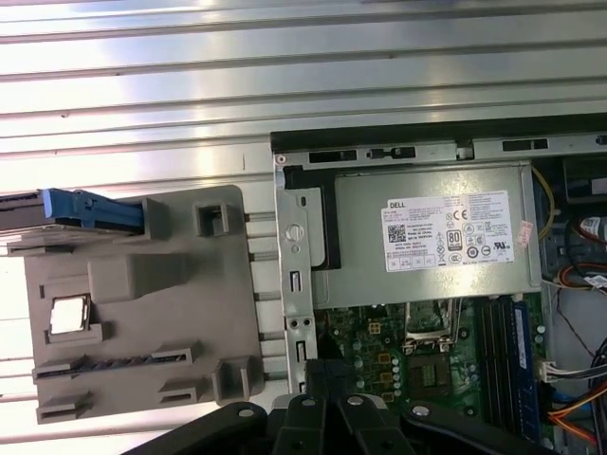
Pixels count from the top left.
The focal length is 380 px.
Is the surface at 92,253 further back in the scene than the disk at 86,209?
yes
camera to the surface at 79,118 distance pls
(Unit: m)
about 0.378 meters
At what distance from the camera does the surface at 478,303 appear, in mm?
about 359 millimeters
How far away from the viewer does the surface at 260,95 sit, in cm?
about 38.2 centimeters
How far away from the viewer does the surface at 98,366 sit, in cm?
about 34.6 centimeters
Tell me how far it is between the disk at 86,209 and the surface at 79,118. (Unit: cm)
about 18.9 centimeters
